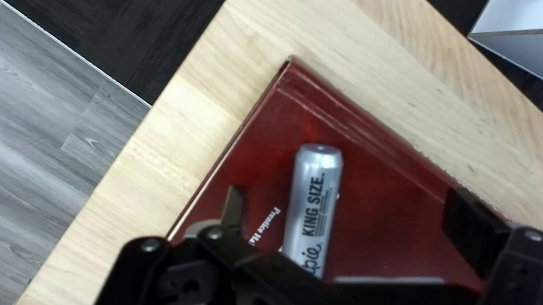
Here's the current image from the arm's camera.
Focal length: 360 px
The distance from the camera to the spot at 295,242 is 16 cm.
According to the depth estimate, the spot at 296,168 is 16 cm from the camera.
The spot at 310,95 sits 16 cm from the camera.
